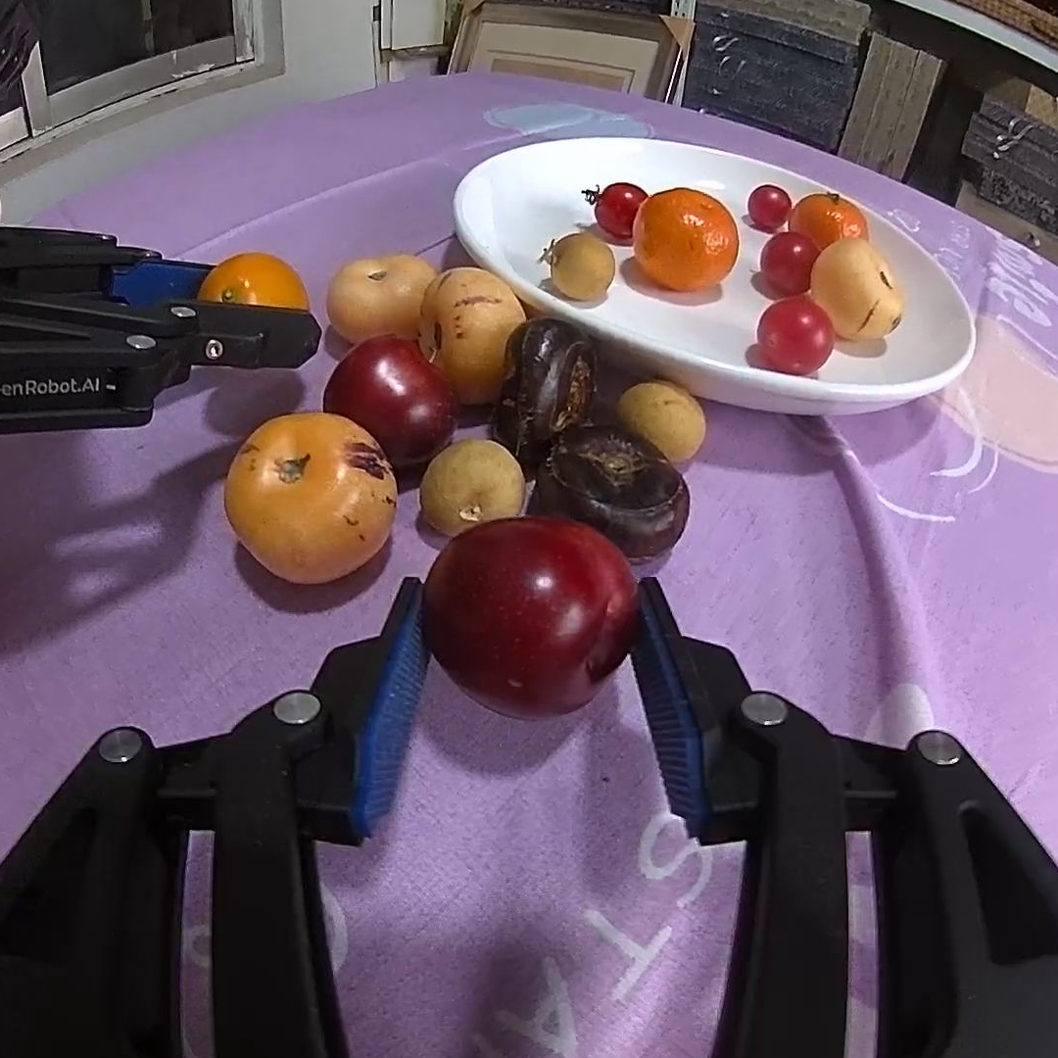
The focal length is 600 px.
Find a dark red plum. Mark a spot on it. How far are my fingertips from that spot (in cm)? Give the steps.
Where the fingertips would meet: pixel (533, 611), depth ≈ 12.9 cm
Dark red plum: pixel (532, 614), depth ≈ 10.0 cm
Forward = object depth - fingertip depth = 10.0 - 12.9 = -2.9 cm
Right of the fingertips ≈ 0.0 cm
Down from the fingertips ≈ -0.8 cm
Total distance = √(forward² + right² + down²) = √((-2.9)² + 0.0² + (-0.8)²) = 3.0 cm
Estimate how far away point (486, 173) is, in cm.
28.7
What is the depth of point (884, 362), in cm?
23.6
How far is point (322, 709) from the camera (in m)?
0.076
